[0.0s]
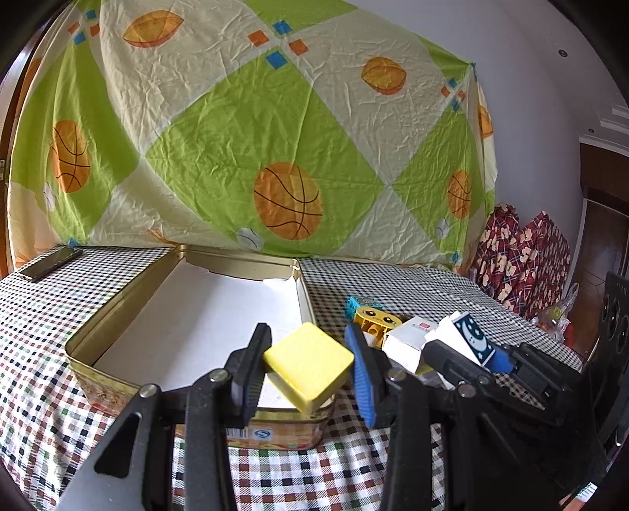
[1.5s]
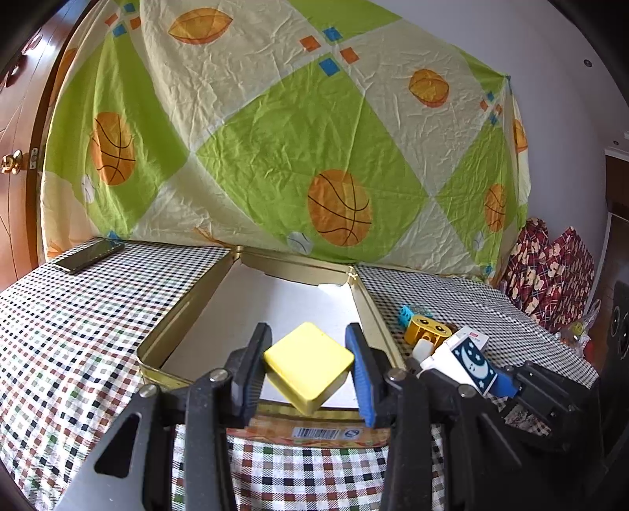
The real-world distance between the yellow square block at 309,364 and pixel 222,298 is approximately 22cm.
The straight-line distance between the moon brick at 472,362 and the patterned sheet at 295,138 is 45cm.
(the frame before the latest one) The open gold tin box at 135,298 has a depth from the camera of 21cm.
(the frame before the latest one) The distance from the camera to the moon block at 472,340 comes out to 12cm.
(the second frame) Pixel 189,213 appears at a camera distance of 44cm.
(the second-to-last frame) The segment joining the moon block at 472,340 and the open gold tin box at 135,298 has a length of 31cm.
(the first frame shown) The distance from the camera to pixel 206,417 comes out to 6cm.
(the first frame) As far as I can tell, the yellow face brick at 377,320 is 28cm from the camera.
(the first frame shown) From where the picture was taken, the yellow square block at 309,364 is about 9cm away.
